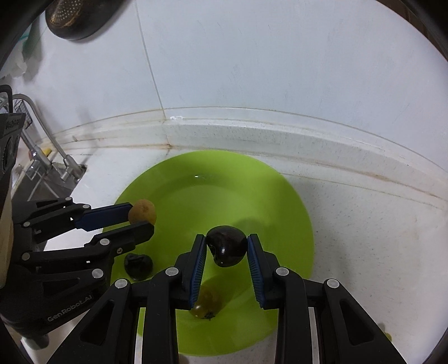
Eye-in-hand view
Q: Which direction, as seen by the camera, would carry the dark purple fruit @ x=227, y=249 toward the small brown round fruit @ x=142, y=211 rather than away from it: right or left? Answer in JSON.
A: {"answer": "left"}
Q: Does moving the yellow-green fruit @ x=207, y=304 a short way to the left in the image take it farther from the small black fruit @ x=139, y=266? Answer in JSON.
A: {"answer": "no"}
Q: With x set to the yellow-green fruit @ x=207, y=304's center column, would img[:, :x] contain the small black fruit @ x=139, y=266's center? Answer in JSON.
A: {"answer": "yes"}
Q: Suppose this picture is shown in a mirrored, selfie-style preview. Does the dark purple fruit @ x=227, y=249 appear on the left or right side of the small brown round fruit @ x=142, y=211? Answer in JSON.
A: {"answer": "left"}
